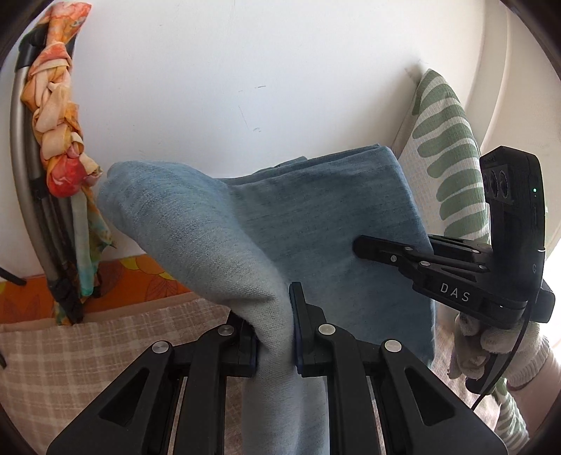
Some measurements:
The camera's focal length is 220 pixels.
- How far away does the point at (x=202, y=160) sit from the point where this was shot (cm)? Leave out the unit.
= 22.7
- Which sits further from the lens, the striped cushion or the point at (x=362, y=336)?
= striped cushion
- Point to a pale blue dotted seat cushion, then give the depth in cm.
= Not found
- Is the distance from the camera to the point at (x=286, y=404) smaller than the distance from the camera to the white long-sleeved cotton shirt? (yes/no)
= Not visible
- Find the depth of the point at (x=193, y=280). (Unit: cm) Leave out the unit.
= 8.1
